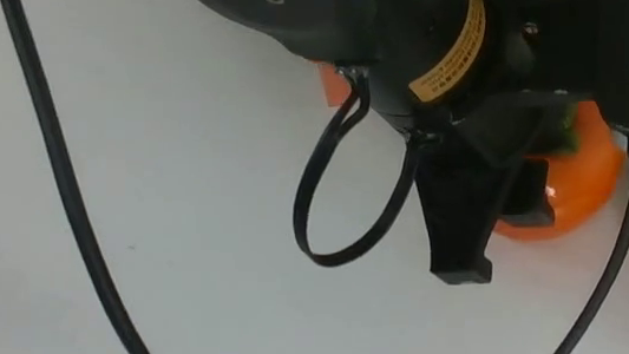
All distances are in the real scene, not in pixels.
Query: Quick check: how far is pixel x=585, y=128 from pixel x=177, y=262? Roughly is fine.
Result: around 23 cm
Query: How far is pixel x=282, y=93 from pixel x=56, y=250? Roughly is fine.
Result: around 16 cm
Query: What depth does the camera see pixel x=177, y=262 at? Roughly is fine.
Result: around 58 cm
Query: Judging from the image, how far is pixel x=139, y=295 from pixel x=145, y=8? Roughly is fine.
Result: around 23 cm
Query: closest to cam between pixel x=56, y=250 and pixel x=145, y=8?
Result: pixel x=56, y=250
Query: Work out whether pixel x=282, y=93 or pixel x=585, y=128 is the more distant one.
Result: pixel x=282, y=93
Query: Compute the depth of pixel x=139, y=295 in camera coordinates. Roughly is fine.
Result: around 57 cm
